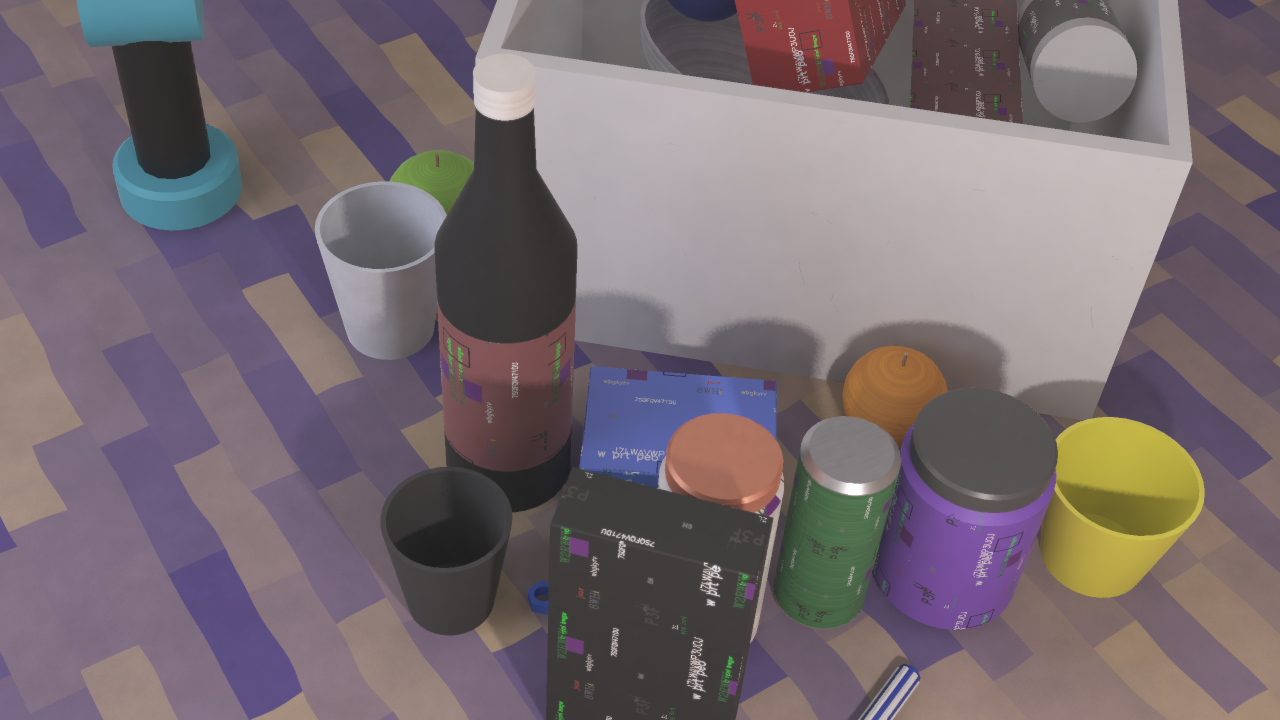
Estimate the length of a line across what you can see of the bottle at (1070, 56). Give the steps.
Real size: about 6.0 cm
Edge pixels: (1028, 71), (1126, 38)
Size in the image = sqrt((1126 - 1028)^2 + (71 - 38)^2) = 103 px
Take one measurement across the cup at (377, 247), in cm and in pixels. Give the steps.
Real size: about 11.0 cm
Edge pixels: (366, 354), (384, 182)
Size in the image = sqrt((384 - 366)^2 + (354 - 182)^2) = 173 px
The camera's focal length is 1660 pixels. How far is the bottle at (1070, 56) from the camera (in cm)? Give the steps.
Distance from the camera = focal length * real size / size in the image = 1660 * 6.0 / 103 = 96.7 cm
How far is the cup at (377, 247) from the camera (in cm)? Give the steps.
Distance from the camera = focal length * real size / size in the image = 1660 * 11.0 / 173 = 105.5 cm
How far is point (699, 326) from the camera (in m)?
1.06
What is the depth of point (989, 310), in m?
1.01
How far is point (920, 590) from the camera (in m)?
0.93
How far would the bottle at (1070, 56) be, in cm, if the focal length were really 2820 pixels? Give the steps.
Distance from the camera = focal length * real size / size in the image = 2820 * 6.0 / 103 = 164.3 cm
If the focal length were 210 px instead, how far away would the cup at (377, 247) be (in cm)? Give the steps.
Distance from the camera = focal length * real size / size in the image = 210 * 11.0 / 173 = 13.4 cm
